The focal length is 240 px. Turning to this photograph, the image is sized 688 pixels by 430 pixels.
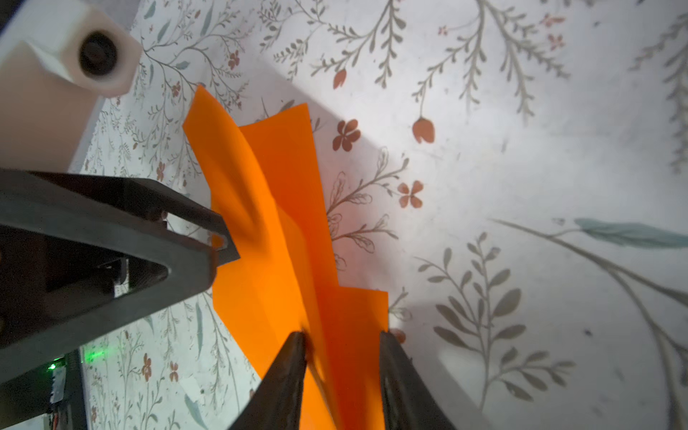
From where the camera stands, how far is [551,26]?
0.08 m

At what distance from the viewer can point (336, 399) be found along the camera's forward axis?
10.7 cm

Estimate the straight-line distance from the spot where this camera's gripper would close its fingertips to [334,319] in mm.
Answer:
20

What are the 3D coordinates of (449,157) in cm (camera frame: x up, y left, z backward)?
(2.0, -4.3, -9.7)

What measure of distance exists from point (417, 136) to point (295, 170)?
0.218ft

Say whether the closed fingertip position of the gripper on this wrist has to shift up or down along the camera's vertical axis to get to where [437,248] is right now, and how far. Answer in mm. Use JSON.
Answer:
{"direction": "up", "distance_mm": 36}

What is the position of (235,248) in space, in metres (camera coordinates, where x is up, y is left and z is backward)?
(-0.022, 0.062, -0.140)

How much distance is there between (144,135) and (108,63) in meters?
0.18

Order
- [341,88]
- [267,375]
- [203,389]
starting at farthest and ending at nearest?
[203,389], [341,88], [267,375]

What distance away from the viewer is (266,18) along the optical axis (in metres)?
0.17

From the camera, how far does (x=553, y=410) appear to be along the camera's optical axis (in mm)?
74

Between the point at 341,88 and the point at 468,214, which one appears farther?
the point at 341,88

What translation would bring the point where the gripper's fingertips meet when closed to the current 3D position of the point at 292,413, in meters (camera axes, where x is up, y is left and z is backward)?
(-0.010, 0.015, 0.018)

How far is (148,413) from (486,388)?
25.7cm

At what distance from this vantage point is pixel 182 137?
0.707ft

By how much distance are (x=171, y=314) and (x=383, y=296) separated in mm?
185

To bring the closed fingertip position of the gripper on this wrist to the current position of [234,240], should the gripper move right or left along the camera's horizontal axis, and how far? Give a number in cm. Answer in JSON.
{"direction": "left", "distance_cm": 5.9}

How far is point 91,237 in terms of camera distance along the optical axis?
0.08 metres

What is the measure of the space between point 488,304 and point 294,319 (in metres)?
0.08

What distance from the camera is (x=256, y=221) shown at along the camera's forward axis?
0.12 metres

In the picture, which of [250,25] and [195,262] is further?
[250,25]

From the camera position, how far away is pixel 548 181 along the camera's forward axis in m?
0.08

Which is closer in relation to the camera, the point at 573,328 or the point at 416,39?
the point at 573,328

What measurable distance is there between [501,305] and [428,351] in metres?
0.03

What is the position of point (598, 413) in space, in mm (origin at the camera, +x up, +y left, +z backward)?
(-55, -74, -69)

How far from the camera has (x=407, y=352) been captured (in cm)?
9.8

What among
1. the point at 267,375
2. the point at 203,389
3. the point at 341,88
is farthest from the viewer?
the point at 203,389
